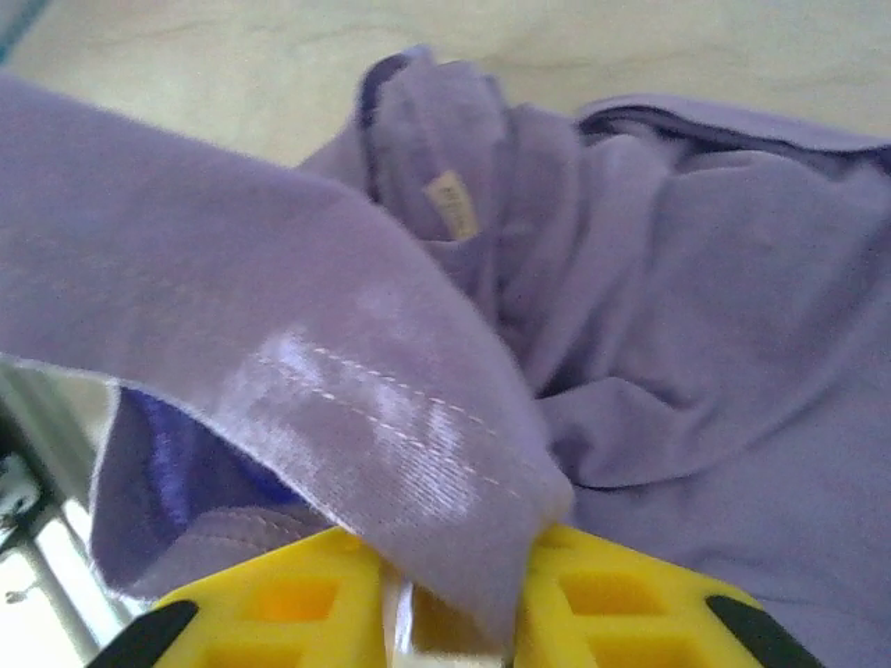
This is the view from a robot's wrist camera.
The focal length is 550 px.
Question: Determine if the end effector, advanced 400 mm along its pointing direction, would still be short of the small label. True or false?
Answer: false

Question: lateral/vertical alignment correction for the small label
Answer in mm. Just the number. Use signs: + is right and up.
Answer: [+4, +13]

